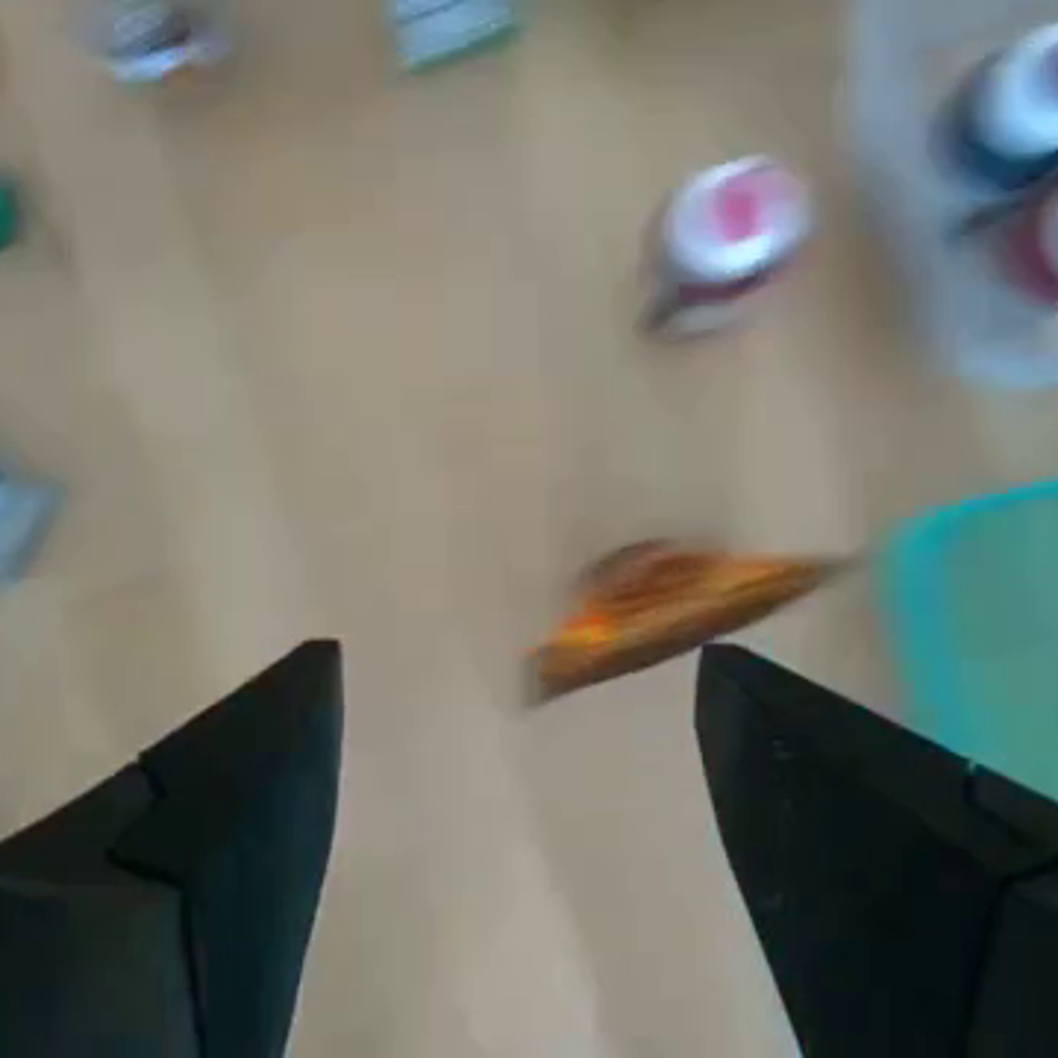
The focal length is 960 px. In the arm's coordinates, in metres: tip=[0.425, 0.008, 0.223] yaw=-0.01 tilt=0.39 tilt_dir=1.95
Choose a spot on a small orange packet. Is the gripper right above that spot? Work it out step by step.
Small orange packet: at (662, 612)
Where the gripper would land: (570, 574)
Gap right in the image ≈ 0.025 m
Gap up in the image ≈ -0.004 m
Image right, in the arm's axes = (cos(yaw), sin(yaw)) = (cos(-0.01), sin(-0.01)) = (1.000, -0.010)
Image up, in the arm's axes = (-sin(yaw), cos(yaw)) = (0.010, 1.000)
Move = gap right · image right + gap up · image up = 0.025 · (1.000, -0.010) + (-0.004) · (0.010, 1.000) = (0.025, -0.004) m
New position = tip + move = (0.425, 0.008) + (0.025, -0.004) = (0.450, 0.004) m
Distance to move = √(0.025² + (-0.004)²) = 0.025 m
Lined up (within 0.02 m)? 0.025 ≥ 0.02, so no
